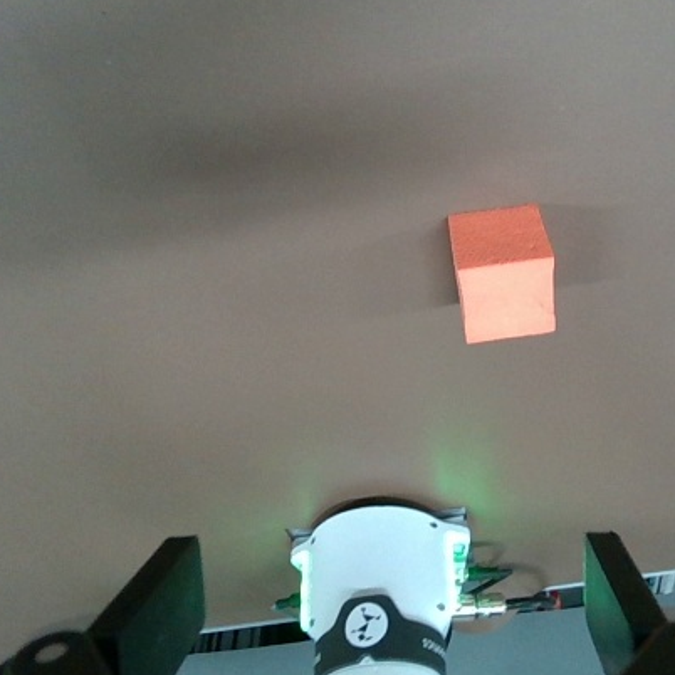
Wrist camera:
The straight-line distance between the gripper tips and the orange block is 259 mm.
